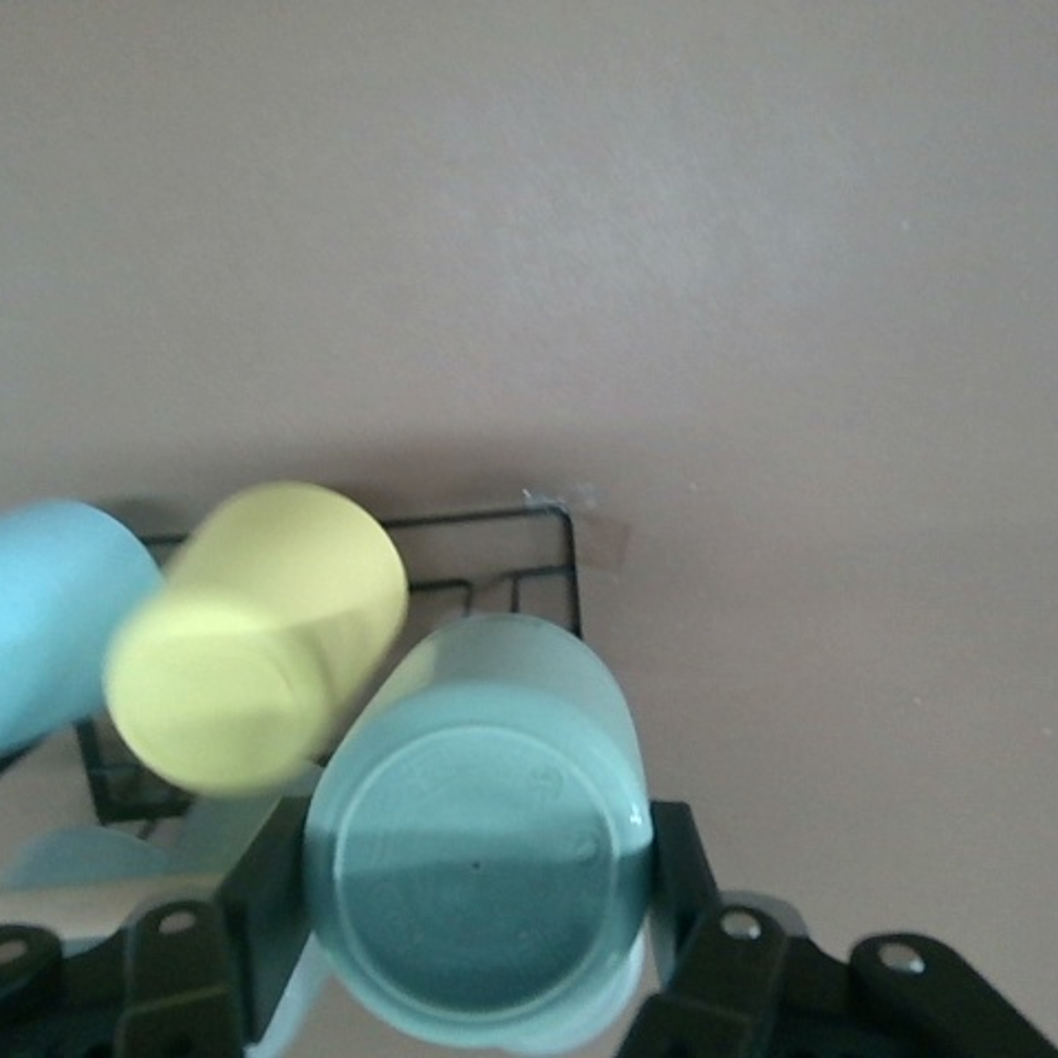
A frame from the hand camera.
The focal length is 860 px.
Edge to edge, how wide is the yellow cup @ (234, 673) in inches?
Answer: About 2.4 inches.
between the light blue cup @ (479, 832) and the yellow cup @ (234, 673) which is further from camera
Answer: The yellow cup.
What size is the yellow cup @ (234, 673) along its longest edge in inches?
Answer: About 4.0 inches.
